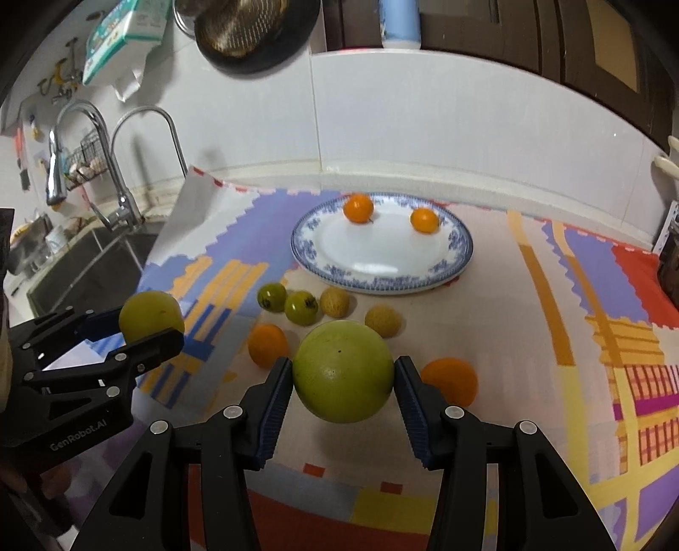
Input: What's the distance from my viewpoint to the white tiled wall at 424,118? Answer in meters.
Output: approx. 0.304 m
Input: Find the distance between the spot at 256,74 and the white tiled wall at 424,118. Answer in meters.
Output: approx. 0.277 m
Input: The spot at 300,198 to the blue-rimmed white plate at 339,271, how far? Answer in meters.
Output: approx. 0.209 m
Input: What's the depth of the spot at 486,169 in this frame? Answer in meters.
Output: approx. 0.326 m
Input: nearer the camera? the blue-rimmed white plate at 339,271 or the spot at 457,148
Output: the blue-rimmed white plate at 339,271
